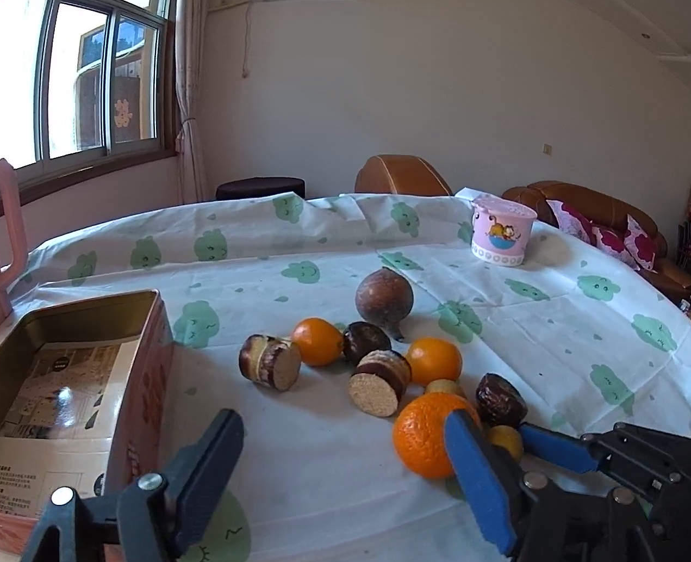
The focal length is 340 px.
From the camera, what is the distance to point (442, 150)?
239.8 cm

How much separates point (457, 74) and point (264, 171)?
1.694 meters

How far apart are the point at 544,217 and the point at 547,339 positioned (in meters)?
2.303

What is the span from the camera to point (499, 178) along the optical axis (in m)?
2.477

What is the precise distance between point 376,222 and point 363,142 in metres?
2.124

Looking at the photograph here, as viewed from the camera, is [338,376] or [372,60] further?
[372,60]

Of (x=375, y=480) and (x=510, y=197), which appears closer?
(x=375, y=480)

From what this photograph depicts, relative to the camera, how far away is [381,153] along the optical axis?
241.2cm

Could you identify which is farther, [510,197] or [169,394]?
[510,197]

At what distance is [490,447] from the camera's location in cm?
8.3

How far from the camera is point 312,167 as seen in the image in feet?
7.985

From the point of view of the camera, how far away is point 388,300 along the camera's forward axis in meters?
0.263

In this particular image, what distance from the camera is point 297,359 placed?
0.706ft

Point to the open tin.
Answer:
[49,401]

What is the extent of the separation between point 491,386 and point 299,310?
0.594 ft

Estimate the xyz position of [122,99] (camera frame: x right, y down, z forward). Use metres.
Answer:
(-1.318, -1.157, 1.458)

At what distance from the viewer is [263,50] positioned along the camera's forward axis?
80.25 inches

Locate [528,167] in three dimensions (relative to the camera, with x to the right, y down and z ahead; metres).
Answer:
(1.544, -1.021, 2.422)
